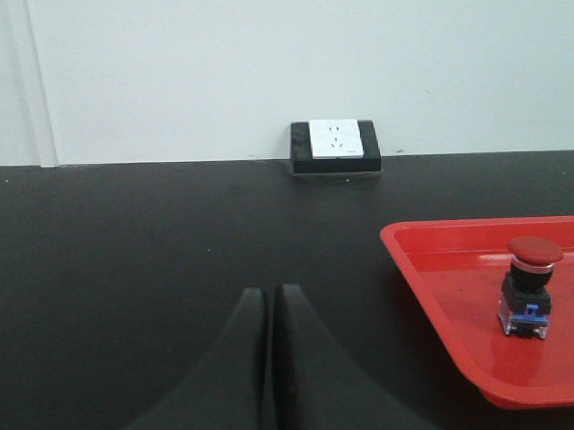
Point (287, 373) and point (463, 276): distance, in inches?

Around 16.9 inches.

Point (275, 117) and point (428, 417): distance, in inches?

Around 24.4 inches.

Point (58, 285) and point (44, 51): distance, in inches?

Around 19.4 inches.

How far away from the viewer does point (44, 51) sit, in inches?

Around 30.8 inches.

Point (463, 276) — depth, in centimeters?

Around 48.6 centimeters.

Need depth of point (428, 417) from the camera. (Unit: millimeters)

Around 325 millimeters.

